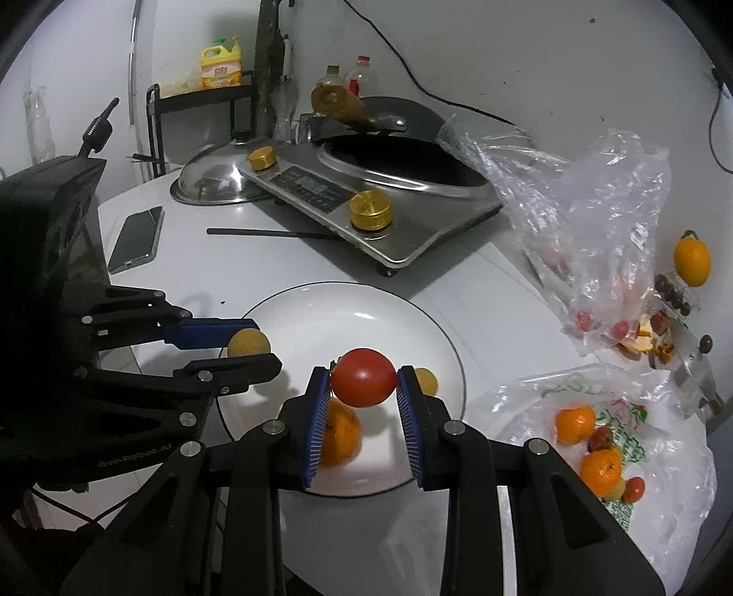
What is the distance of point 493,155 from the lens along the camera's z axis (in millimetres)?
363

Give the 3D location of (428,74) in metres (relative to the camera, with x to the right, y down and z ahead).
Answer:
(0.161, -0.550, 0.515)

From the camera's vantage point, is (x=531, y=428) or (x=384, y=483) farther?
(x=531, y=428)

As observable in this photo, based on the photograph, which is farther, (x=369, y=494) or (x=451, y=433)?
(x=369, y=494)

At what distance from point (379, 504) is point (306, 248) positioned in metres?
0.29

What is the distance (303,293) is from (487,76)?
62.1cm

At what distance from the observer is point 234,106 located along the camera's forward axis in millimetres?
839

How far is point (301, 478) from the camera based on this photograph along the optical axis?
65mm

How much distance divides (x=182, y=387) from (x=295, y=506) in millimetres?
110

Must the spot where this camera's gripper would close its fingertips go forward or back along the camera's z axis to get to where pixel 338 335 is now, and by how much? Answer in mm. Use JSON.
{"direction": "forward", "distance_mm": 112}

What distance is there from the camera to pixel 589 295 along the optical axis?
0.27 metres

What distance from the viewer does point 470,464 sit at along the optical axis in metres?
0.06

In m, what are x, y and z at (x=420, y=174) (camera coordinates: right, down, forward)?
(0.074, -0.158, 0.329)

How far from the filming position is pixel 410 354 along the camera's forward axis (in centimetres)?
22.8

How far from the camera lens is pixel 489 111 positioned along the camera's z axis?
481mm

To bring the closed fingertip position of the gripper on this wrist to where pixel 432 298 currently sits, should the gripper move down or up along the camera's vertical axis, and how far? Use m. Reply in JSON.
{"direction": "up", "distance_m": 0.037}

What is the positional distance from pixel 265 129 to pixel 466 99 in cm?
71.5

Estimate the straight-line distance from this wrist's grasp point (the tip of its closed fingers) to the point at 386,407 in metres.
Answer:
0.08

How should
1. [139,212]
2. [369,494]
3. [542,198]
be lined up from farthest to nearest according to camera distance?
1. [139,212]
2. [542,198]
3. [369,494]

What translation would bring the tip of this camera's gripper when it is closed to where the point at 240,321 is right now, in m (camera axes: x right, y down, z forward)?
(-0.077, -0.023, 0.035)

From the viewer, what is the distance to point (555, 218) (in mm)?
328

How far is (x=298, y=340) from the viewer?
231mm

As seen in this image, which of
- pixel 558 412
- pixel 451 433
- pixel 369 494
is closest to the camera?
pixel 451 433

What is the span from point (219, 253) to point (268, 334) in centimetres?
16.6

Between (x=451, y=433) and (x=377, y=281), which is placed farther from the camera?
(x=377, y=281)

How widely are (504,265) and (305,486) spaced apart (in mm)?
401

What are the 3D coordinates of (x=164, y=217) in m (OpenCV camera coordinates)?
(-0.337, -0.139, 0.379)
